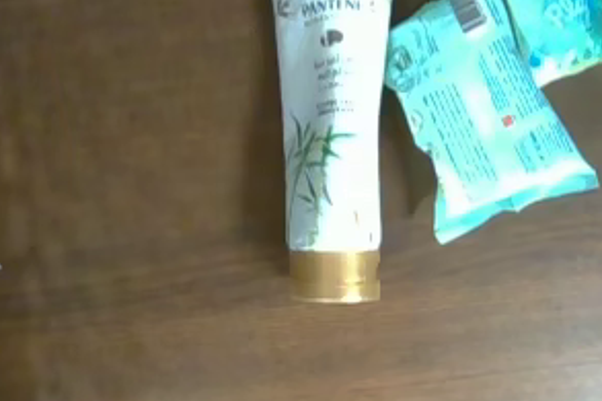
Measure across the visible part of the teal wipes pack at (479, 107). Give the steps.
Physical size: about 11.0 cm
Edges: (441, 1), (517, 209)
Size in pixels = sqrt((517 - 441)^2 + (209 - 1)^2) = 221 px
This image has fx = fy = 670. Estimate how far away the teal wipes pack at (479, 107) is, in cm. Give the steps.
Depth = focal length * physical size / size in pixels = 670 * 11.0 / 221 = 33.3 cm
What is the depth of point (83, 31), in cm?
35.8
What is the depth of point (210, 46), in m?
0.359
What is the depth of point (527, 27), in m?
0.326
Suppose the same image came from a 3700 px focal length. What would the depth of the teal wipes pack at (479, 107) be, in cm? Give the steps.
Depth = focal length * physical size / size in pixels = 3700 * 11.0 / 221 = 184.2 cm
